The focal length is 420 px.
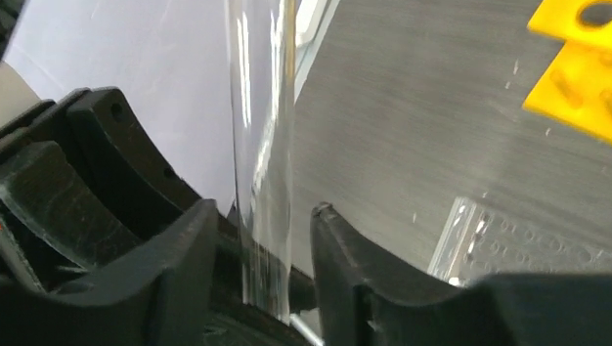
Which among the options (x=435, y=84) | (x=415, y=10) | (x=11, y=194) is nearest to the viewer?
(x=11, y=194)

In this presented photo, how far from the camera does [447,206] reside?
41.5 cm

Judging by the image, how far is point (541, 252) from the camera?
1.163 ft

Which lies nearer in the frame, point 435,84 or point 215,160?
point 435,84

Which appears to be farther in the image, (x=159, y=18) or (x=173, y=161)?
(x=173, y=161)

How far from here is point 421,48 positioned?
1.502ft

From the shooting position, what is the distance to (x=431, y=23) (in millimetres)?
456

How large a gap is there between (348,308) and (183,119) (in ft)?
1.742

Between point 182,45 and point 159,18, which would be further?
point 182,45

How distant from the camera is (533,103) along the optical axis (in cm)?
36.7

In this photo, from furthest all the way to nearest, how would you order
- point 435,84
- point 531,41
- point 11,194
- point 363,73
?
point 363,73 > point 435,84 > point 531,41 > point 11,194

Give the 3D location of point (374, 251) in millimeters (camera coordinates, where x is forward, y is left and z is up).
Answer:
(99, -15, -18)

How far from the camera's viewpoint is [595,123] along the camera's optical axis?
1.108ft

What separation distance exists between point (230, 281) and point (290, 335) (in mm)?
32

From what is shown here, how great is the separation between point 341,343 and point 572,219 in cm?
33.1

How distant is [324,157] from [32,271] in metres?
0.418

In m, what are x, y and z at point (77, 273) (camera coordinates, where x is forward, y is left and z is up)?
(0.128, 0.072, -0.032)

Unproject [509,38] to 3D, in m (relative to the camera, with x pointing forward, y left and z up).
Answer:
(0.402, -0.187, 0.125)

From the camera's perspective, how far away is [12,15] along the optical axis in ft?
0.389

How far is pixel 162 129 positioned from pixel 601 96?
0.469 m

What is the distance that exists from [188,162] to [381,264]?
21.44 inches

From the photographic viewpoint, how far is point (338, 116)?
0.515 metres

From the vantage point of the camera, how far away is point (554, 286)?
3.6cm
